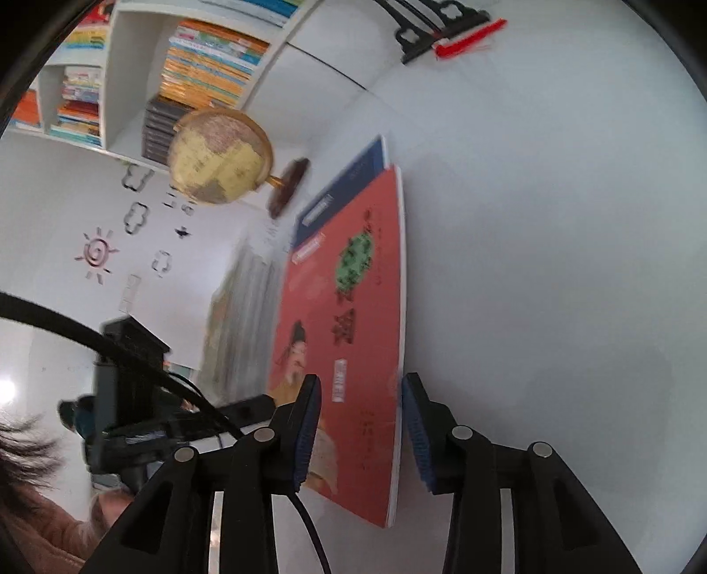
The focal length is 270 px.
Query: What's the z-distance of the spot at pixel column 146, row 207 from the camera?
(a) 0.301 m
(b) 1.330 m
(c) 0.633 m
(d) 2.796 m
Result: b
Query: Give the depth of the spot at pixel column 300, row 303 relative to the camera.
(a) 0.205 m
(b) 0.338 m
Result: a
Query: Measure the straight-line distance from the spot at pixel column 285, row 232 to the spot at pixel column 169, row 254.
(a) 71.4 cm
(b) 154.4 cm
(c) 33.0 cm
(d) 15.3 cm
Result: b
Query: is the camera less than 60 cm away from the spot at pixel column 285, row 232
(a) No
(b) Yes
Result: b
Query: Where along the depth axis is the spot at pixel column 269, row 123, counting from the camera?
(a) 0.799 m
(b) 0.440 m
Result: b
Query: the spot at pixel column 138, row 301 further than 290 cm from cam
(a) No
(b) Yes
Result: a
